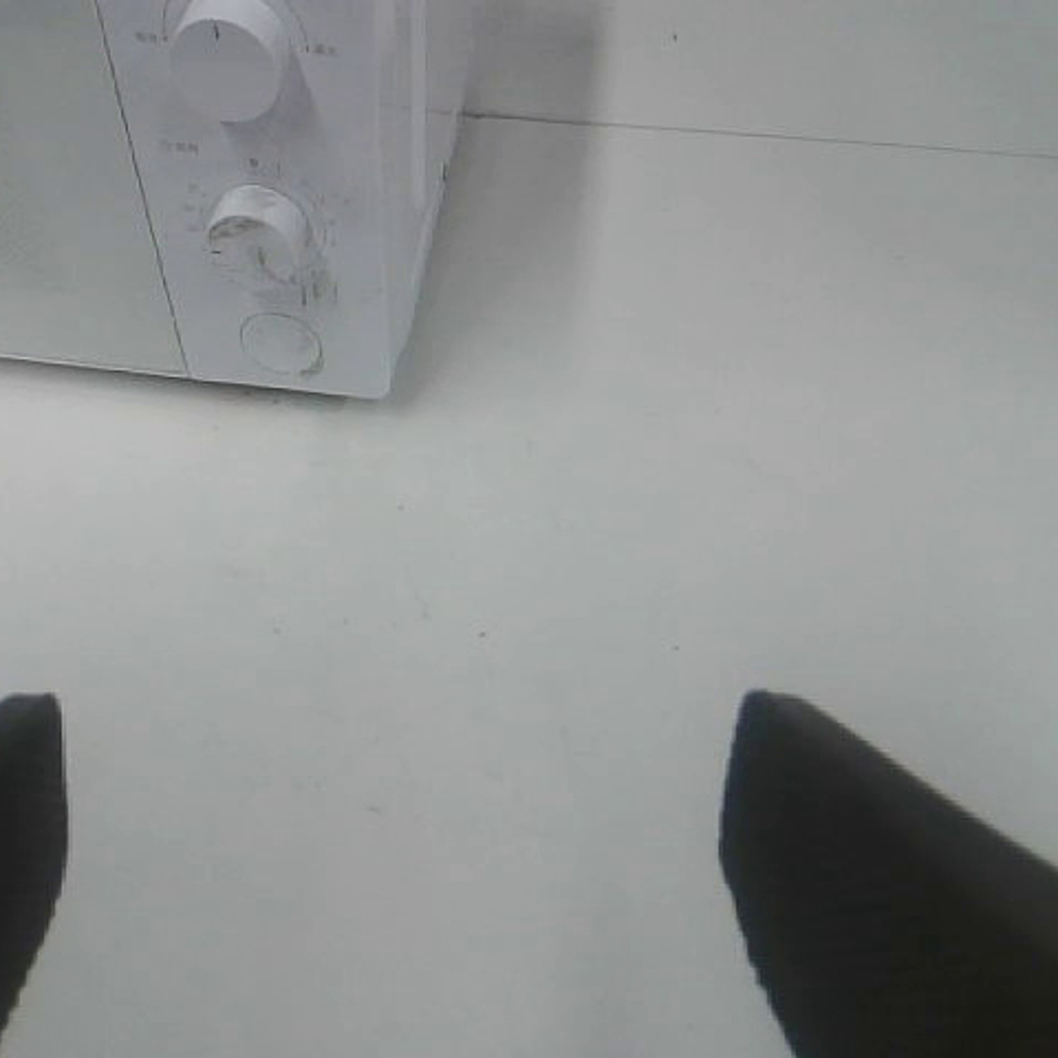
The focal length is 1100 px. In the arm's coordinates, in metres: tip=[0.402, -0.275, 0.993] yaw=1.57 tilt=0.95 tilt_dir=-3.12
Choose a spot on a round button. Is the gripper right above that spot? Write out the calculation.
Round button: at (232, 49)
Where the gripper would land: below the image
Error right in the image ≈ -0.050 m
Error up in the image ≈ 0.263 m
Image right, in the arm's axes = (cos(yaw), sin(yaw)) = (cos(1.57), sin(1.57)) = (0.001, 1.000)
Image up, in the arm's axes = (-sin(yaw), cos(yaw)) = (-1.000, 0.001)
Move = error right · image right + error up · image up = -0.050 · (0.001, 1.000) + 0.263 · (-1.000, 0.001) = (-0.263, -0.050) m
Target = tip + move = (0.402, -0.275) + (-0.263, -0.050) = (0.139, -0.325) m
Length of the move = √((-0.263)² + (-0.050)²) = 0.268 m
Lined up (within 0.02 m)? 0.268 ≥ 0.02, so no
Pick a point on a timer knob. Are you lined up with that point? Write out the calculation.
Timer knob: at (261, 241)
Where the gripper would land: below the image
Error right in the image ≈ -0.049 m
Error up in the image ≈ 0.256 m
Image right, in the arm's axes = (cos(yaw), sin(yaw)) = (cos(1.57), sin(1.57)) = (0.001, 1.000)
Image up, in the arm's axes = (-sin(yaw), cos(yaw)) = (-1.000, 0.001)
Move = error right · image right + error up · image up = -0.049 · (0.001, 1.000) + 0.256 · (-1.000, 0.001) = (-0.256, -0.049) m
Target = tip + move = (0.402, -0.275) + (-0.256, -0.049) = (0.146, -0.324) m
Length of the move = √((-0.256)² + (-0.049)²) = 0.261 m
Lined up (within 0.02 m)? 0.261 ≥ 0.02, so no
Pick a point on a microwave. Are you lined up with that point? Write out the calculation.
Microwave: at (188, 188)
Where the gripper would land: below the image
Error right in the image ≈ -0.076 m
Error up in the image ≈ 0.278 m
Image right, in the arm's axes = (cos(yaw), sin(yaw)) = (cos(1.57), sin(1.57)) = (0.001, 1.000)
Image up, in the arm's axes = (-sin(yaw), cos(yaw)) = (-1.000, 0.001)
Move = error right · image right + error up · image up = -0.076 · (0.001, 1.000) + 0.278 · (-1.000, 0.001) = (-0.278, -0.076) m
Target = tip + move = (0.402, -0.275) + (-0.278, -0.076) = (0.124, -0.351) m
Length of the move = √((-0.278)² + (-0.076)²) = 0.288 m
Lined up (within 0.02 m)? 0.288 ≥ 0.02, so no
